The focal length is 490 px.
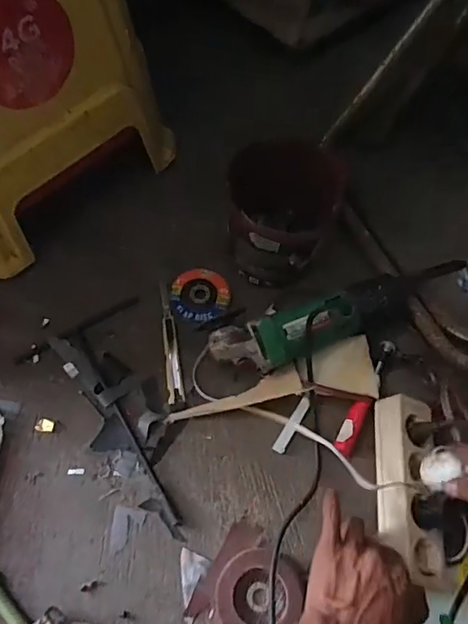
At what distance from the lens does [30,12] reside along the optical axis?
483 millimetres

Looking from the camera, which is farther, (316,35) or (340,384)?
(316,35)

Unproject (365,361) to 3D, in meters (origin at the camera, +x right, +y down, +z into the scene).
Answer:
(0.164, 0.062, 0.617)

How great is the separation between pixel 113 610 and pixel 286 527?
20.7 cm

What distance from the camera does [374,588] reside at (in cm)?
42.2

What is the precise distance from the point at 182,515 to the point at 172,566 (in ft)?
0.174

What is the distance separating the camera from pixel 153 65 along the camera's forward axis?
0.760m

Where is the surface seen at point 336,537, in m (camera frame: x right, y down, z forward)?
(0.095, 0.210, 0.455)

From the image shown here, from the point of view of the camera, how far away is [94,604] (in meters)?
0.515

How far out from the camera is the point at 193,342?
2.109 feet

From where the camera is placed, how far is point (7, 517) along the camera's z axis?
0.545 meters

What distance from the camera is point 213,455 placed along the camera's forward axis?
59.4cm

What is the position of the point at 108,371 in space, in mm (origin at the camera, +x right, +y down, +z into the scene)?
(-164, 78, 630)

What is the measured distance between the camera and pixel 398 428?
56.0cm

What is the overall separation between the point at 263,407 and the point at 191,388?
0.093m

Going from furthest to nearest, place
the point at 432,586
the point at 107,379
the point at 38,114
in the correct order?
1. the point at 107,379
2. the point at 38,114
3. the point at 432,586

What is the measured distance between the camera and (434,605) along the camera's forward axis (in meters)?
0.517

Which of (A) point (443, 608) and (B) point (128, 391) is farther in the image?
(B) point (128, 391)

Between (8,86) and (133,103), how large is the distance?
0.177 metres

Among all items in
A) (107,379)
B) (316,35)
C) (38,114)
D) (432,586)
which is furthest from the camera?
(316,35)

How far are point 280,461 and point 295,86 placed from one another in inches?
26.55

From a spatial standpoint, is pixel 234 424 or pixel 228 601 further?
pixel 234 424

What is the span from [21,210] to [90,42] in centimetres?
21.4
